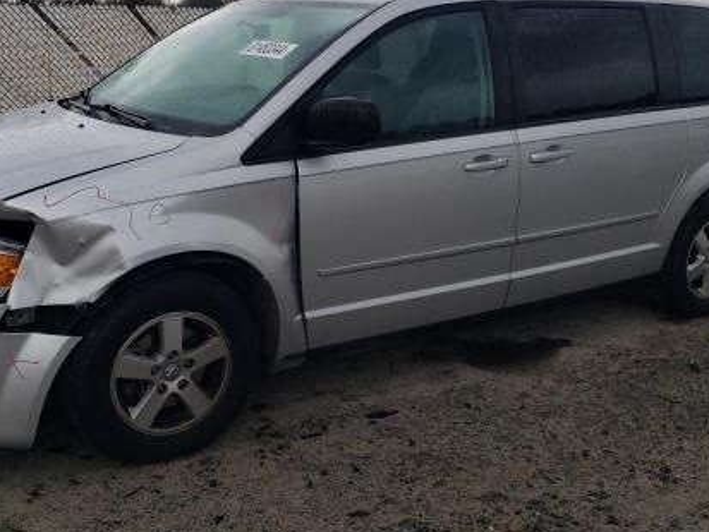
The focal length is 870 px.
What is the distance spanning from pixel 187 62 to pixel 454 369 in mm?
1926

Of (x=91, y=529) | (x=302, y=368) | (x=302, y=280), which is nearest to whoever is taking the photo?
(x=91, y=529)

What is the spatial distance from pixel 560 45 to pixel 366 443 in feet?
6.87

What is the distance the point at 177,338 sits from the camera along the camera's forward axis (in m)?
3.16

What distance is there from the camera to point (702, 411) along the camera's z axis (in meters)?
3.96

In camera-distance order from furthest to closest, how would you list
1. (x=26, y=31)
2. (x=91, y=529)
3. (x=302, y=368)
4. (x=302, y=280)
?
(x=26, y=31) > (x=302, y=368) > (x=302, y=280) > (x=91, y=529)

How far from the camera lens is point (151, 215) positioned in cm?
302

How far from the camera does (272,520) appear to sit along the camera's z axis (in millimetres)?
2992

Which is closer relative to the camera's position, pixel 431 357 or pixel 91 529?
pixel 91 529

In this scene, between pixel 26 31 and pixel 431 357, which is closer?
pixel 431 357

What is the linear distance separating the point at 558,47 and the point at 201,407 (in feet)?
7.78

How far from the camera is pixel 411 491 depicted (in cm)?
320

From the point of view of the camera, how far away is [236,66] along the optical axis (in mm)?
3707

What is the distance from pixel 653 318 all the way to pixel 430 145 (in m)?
2.11

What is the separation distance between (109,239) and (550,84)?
2.25m

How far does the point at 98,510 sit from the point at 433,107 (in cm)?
208

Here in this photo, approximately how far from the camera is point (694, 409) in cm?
397

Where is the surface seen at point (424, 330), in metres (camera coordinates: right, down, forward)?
(0.38, 0.34, 4.76)

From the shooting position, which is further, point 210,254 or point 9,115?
point 9,115

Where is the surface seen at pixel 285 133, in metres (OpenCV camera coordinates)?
(-0.26, -0.51, 3.34)

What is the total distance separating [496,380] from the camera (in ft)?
13.7

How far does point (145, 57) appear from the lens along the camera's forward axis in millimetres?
4331

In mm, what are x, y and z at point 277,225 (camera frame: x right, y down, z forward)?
(-297, -155, 3344)
